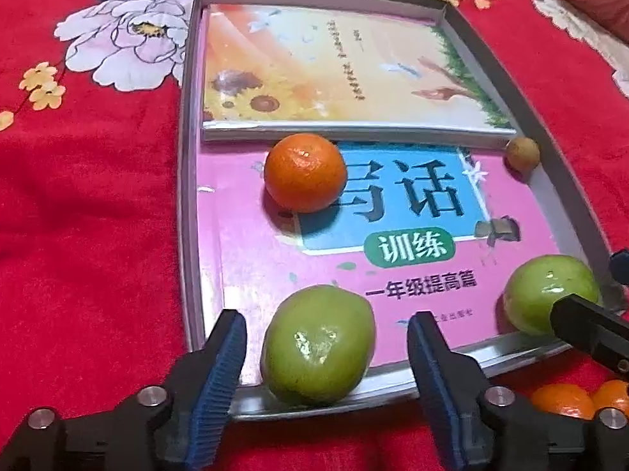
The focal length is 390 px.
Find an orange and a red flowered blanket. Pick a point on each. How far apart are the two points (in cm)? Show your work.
Orange: at (304, 169), depth ≈ 17.5 cm
Red flowered blanket: at (3, 267), depth ≈ 14.8 cm
Offset across the image ≈ 16.2 cm
Depth offset = 17.5 - 14.8 = 2.7 cm
Distance = √(offset across the image² + depth offset²) = √(16.2² + 2.7²) = 16.4 cm
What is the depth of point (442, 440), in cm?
7.4
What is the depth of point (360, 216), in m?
0.201
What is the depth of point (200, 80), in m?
0.215
